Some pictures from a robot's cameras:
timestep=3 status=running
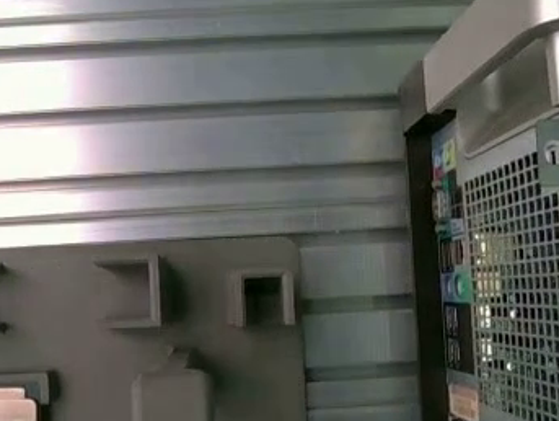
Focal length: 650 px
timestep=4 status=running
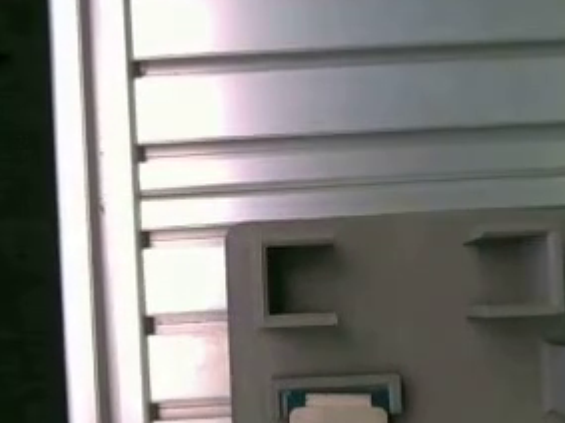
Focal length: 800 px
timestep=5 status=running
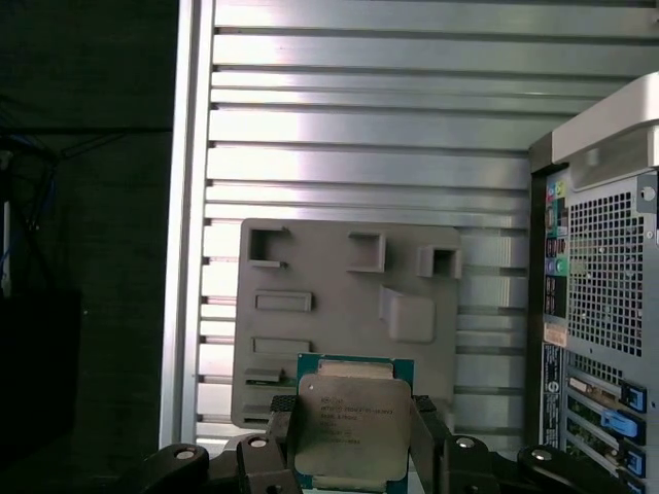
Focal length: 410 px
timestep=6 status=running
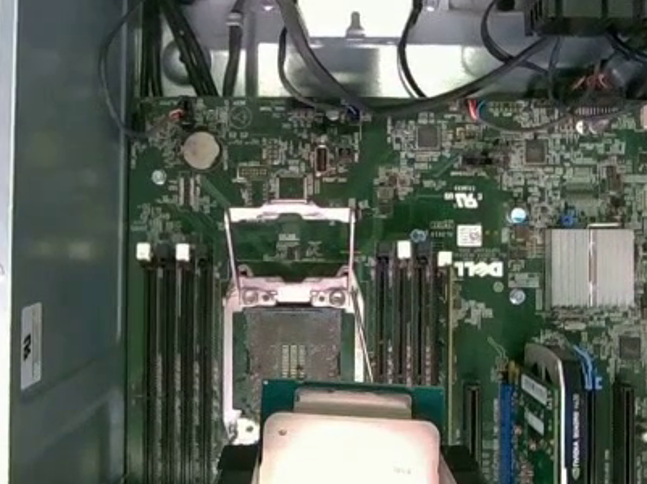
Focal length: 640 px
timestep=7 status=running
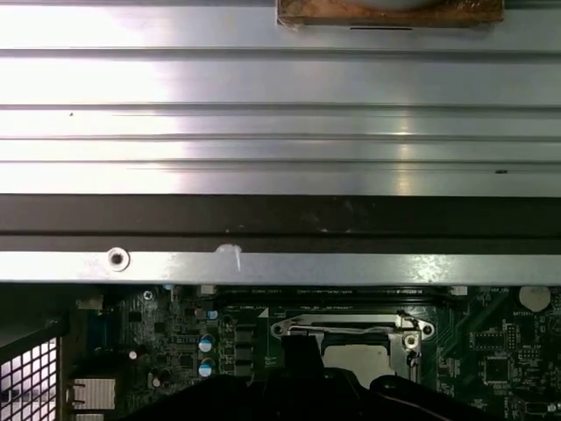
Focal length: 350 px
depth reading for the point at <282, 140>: 25 cm
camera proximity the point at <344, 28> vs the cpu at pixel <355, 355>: The cpu at pixel <355, 355>
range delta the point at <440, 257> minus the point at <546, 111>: -18 cm
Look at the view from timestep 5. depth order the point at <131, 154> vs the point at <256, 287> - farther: The point at <131, 154>
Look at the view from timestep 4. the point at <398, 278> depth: 36 cm
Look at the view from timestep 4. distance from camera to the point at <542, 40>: 38 cm
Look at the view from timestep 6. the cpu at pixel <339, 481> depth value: 15 cm
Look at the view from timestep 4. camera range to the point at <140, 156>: 38 cm
